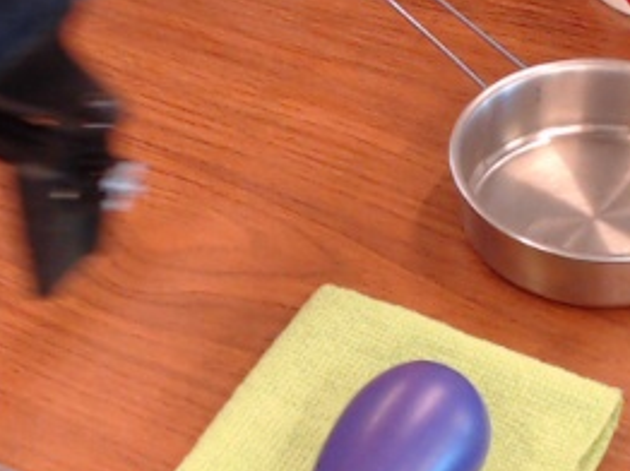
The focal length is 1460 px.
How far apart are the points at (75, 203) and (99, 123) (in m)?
0.028
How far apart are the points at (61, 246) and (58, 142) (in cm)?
2.9
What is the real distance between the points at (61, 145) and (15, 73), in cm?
2.1
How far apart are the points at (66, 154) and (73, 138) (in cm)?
0.5
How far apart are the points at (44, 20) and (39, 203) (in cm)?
4.8
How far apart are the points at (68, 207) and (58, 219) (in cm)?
0.4
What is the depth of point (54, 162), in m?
0.364
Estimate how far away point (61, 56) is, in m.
0.372
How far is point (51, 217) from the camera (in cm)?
37.2
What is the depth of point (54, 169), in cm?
36.3
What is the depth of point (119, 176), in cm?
36.9
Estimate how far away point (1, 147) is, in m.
0.382
